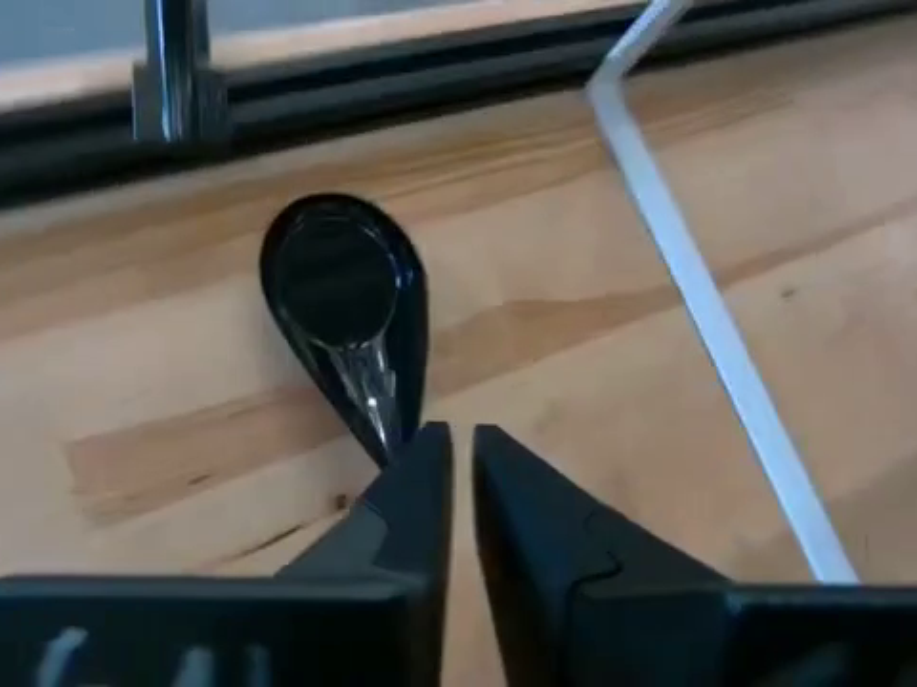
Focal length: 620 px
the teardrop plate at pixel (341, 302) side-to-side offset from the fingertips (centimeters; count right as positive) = -3.4
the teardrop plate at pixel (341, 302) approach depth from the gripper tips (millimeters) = 94
